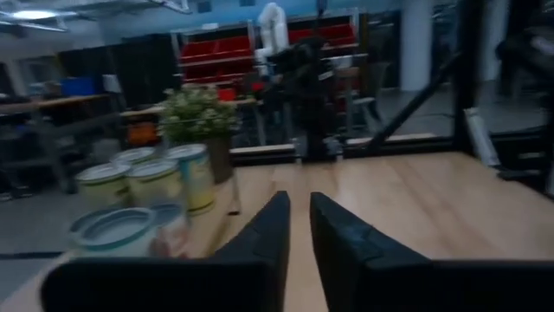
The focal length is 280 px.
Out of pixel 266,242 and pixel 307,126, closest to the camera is pixel 266,242.
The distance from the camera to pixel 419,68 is 4466 mm.
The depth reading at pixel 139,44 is 4073 mm.
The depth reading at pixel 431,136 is 800 mm.
